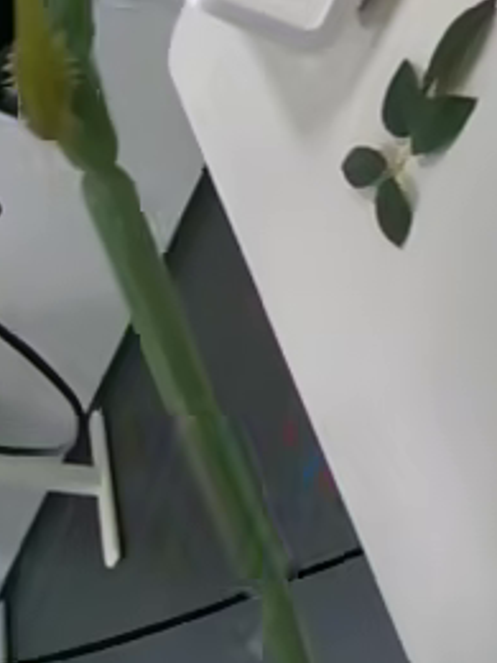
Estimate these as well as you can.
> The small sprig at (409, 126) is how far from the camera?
60.8 cm
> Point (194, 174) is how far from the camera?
301.3 cm
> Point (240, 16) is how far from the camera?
67.3 cm
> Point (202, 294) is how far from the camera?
292.7 cm
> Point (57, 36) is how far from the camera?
8.5 cm
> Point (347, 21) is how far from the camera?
66.4 cm
